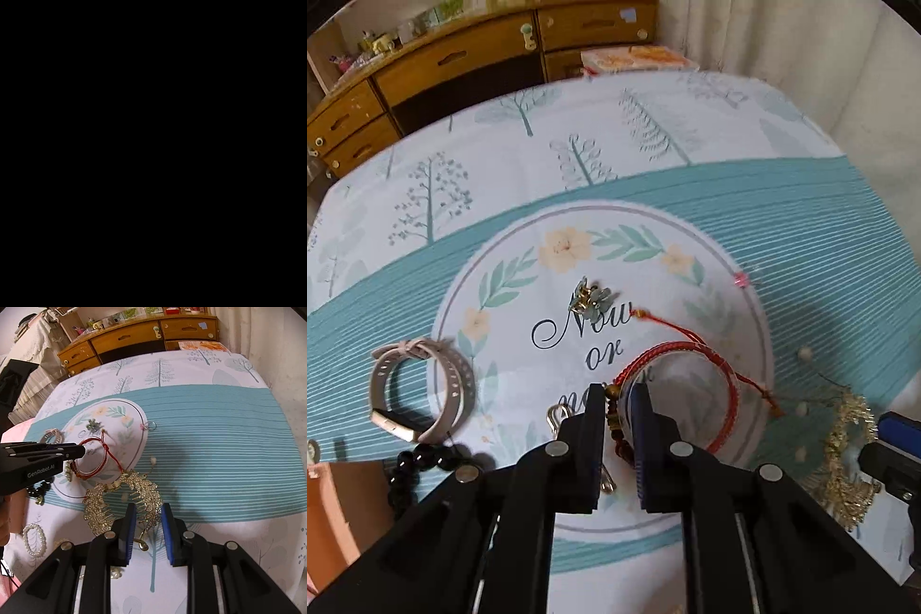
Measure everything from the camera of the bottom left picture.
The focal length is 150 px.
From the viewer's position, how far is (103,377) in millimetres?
328

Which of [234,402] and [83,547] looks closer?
[83,547]

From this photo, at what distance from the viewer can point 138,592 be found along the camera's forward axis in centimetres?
11.0

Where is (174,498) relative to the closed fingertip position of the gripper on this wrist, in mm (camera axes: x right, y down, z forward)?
(26, -3, 27)

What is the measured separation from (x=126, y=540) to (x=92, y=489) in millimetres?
80

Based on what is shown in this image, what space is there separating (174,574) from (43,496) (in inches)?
9.55

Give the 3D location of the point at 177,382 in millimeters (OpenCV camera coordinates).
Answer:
(46, -150, 246)

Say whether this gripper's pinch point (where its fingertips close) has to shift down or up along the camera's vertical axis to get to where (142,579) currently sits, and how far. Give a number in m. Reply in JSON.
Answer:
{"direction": "down", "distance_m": 0.084}

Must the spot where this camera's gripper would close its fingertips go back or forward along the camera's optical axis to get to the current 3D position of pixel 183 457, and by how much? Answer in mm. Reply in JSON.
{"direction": "forward", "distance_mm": 47}

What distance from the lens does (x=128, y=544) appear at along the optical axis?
7.0cm

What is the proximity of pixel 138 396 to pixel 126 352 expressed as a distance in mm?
852

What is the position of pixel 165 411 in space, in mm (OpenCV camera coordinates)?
(18, -76, 215)

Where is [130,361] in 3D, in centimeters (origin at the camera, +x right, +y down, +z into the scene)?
(-6.1, -27.9, 33.6)

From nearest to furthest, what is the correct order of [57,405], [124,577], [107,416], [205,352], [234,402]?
[124,577]
[234,402]
[107,416]
[205,352]
[57,405]

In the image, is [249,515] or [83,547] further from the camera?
[249,515]

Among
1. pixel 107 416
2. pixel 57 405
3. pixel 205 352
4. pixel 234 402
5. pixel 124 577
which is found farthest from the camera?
pixel 57 405

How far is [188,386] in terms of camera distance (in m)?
0.233

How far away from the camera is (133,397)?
0.816 feet

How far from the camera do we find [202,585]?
1.51 inches

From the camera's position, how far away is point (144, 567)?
12.4 cm

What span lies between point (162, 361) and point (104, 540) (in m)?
0.380

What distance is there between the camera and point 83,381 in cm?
35.6

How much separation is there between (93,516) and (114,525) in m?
0.051

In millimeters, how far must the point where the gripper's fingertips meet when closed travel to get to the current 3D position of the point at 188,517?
45

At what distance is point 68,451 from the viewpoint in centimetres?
16.2

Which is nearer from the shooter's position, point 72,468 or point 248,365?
point 72,468

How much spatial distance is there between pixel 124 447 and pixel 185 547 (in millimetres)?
159
